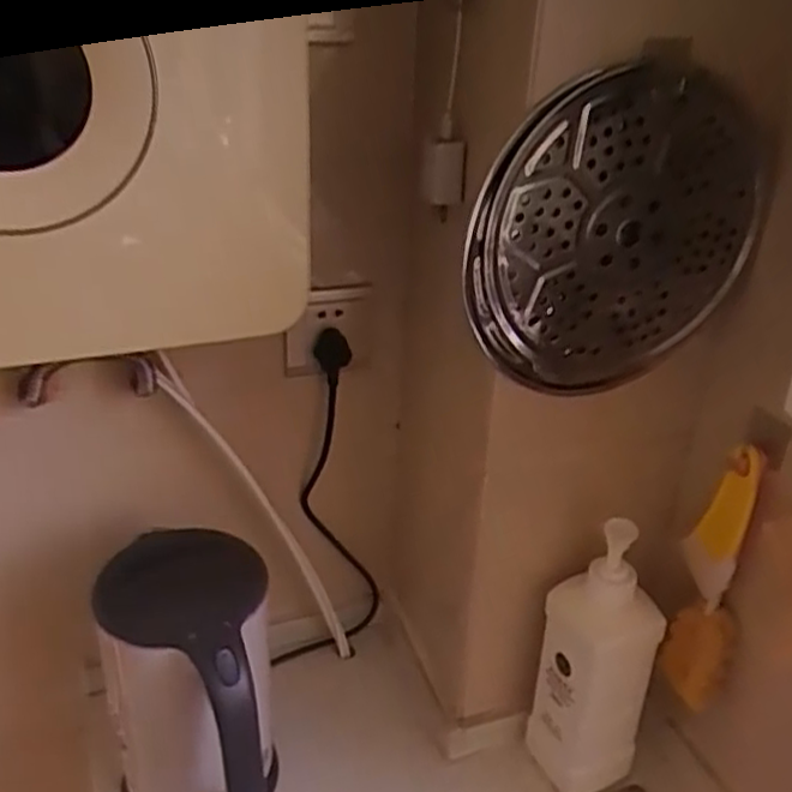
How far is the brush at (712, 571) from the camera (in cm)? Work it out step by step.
Opposite edges: (749, 443), (694, 711)
True size across the line of sight ≈ 23.8 cm
Size in the image = √((749 - 694)² + (711 - 443)²) = 274 px
Focal length ≈ 810 px
Distance = focal length × true size / size in the image = 810 × 23.8 / 274 = 70.4 cm
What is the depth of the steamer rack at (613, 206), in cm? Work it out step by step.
Opposite edges: (611, 65), (611, 388)
True size across the line of sight ≈ 24.5 cm
Size in the image = 388 - 65 = 323 px
Distance = focal length × true size / size in the image = 810 × 24.5 / 323 = 61.4 cm
